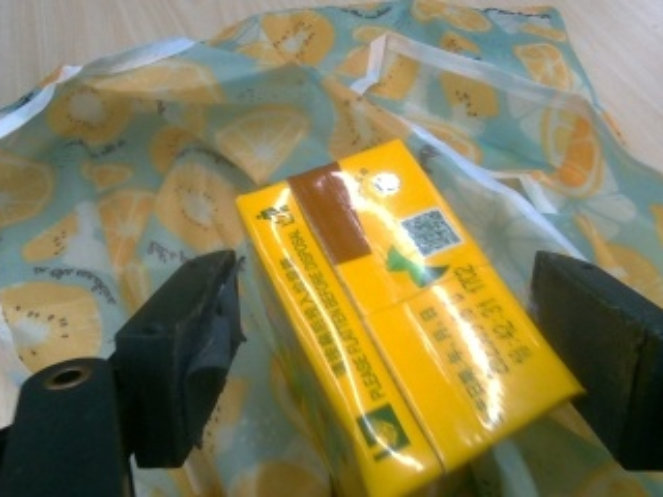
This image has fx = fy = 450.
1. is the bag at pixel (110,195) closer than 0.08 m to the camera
no
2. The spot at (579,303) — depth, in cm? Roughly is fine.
8 cm, roughly.
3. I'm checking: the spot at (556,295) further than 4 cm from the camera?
yes
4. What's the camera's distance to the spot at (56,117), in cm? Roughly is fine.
18 cm from the camera.
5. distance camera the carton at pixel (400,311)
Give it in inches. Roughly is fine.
It's roughly 3 in from the lens.
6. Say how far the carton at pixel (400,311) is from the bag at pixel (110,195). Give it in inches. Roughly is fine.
About 6 in.
